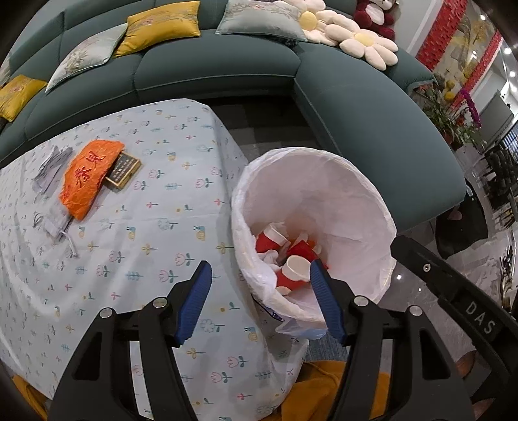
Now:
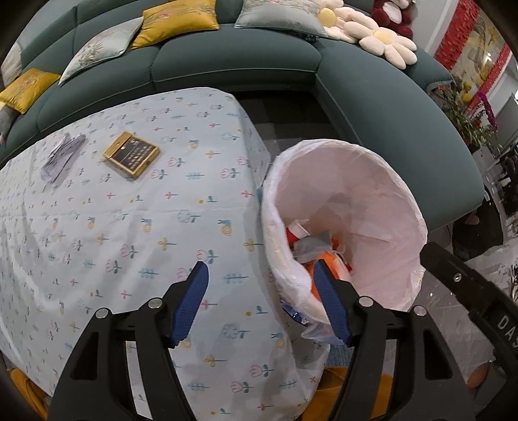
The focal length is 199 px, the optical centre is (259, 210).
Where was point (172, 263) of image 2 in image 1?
[154, 266]
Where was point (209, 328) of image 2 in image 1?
hidden
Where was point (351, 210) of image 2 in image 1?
[324, 212]
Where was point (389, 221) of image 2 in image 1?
[360, 222]
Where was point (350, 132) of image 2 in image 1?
[326, 135]
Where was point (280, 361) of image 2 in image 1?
[254, 353]
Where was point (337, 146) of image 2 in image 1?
[305, 154]
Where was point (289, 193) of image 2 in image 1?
[261, 198]
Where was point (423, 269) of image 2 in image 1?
[393, 267]
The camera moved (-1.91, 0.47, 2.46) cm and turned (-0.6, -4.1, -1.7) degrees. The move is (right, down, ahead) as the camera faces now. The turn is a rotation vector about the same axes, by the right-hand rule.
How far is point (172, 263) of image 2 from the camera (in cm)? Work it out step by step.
In image 1: (154, 266)
Lens distortion: too large to triangulate
Depth ≈ 19.6 cm
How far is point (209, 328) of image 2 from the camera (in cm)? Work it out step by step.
In image 1: hidden, so can't triangulate
Depth ≈ 17.2 cm
